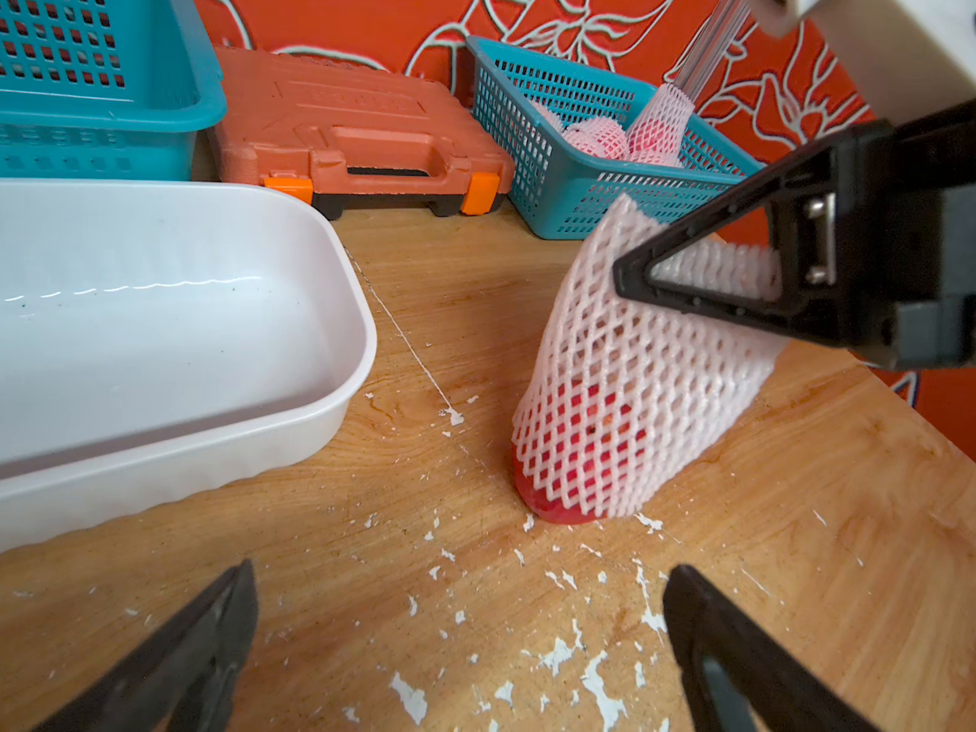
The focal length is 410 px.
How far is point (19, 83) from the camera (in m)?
0.323
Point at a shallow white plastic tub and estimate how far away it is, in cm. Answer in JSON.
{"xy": [122, 339], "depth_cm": 23.5}
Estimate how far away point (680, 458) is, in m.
0.196
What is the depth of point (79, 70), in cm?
33.7
